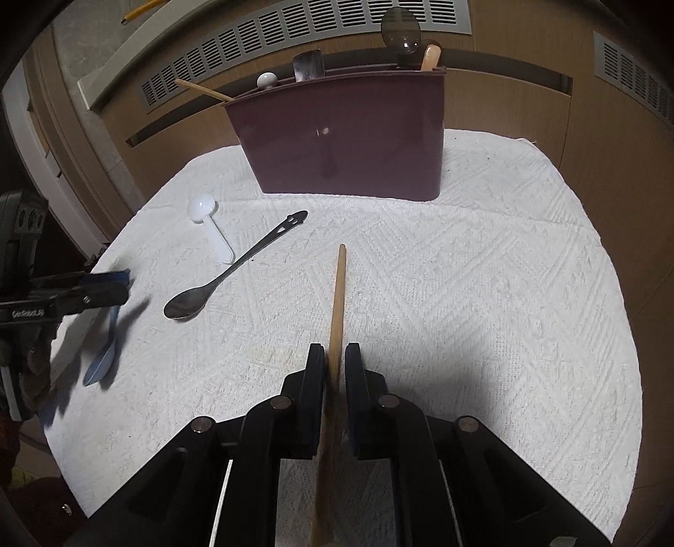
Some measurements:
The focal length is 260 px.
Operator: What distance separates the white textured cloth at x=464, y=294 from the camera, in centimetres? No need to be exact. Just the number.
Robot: 13
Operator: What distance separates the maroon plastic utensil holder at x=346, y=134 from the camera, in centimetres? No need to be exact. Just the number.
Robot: 17
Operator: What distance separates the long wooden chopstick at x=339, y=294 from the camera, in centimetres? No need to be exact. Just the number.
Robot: 15
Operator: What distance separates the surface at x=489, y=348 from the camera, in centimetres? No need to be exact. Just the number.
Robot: 11
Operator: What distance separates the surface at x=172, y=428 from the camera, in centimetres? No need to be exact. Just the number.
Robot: 11
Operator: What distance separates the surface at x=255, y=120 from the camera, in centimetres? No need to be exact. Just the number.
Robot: 18
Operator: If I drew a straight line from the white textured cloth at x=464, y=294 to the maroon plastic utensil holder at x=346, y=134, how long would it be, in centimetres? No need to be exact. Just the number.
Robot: 14
